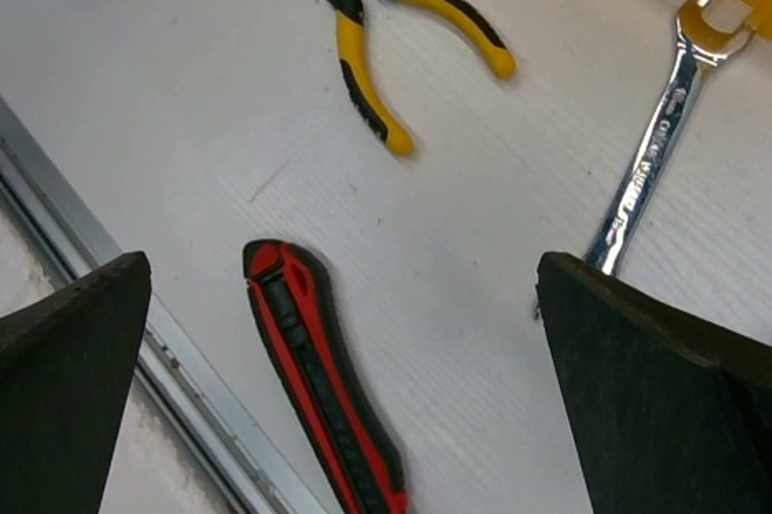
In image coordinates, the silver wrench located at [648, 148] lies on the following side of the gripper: right.
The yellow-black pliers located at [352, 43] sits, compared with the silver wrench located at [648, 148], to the left in the photo.
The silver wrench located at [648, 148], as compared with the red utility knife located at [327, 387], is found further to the right in the image.
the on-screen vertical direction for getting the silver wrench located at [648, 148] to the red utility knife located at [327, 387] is down
